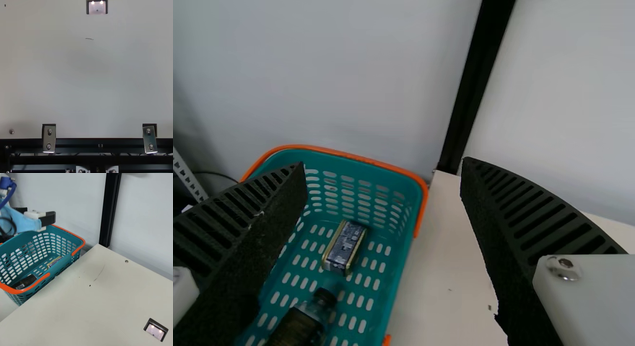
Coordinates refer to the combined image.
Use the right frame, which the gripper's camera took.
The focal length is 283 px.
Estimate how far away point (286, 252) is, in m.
0.525
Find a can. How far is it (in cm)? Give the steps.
Position in the image: (345, 246)
Edge pixels: (332, 271), (355, 221)
Size in pixels = √((355 - 332)² + (271 - 221)²) = 55 px
Actual size ≈ 9.8 cm
Depth = focal length × actual size / size in pixels = 283 × 9.8 / 55 = 50.4 cm
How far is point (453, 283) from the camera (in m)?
0.400
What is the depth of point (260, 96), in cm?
60.6
